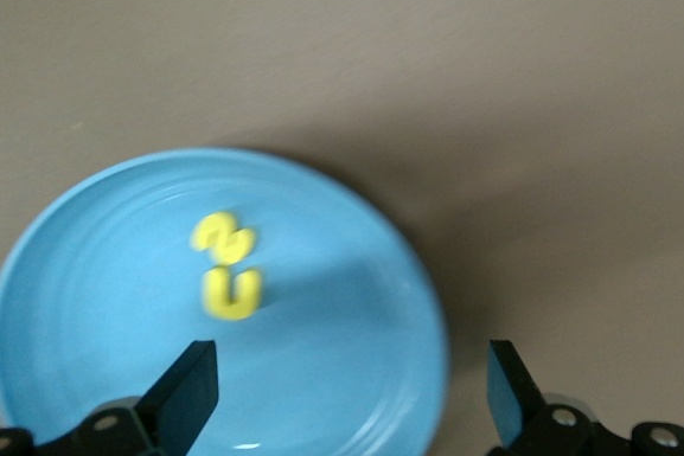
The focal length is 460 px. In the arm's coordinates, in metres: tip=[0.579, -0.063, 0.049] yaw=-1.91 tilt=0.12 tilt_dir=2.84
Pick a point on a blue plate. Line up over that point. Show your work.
Blue plate: at (96, 361)
Spot straight below the gripper: (359, 291)
Offset right in the picture ≈ -0.126 m
Offset up in the picture ≈ -0.034 m
Picture right, in the arm's axes = (cos(yaw), sin(yaw)) = (cos(-1.91), sin(-1.91)) = (-0.333, -0.943)
Picture up, in the arm's axes = (-sin(yaw), cos(yaw)) = (0.943, -0.333)
Move = offset right · picture right + offset up · picture up = -0.126 · (-0.333, -0.943) + (-0.034) · (0.943, -0.333) = (0.010, 0.130) m
Goal = tip + move = (0.579, -0.063) + (0.010, 0.130) = (0.589, 0.067) m
Length of the move = √(0.010² + 0.130²) = 0.130 m
Lined up already (within 0.02 m)? 0.130 ≥ 0.02, so no
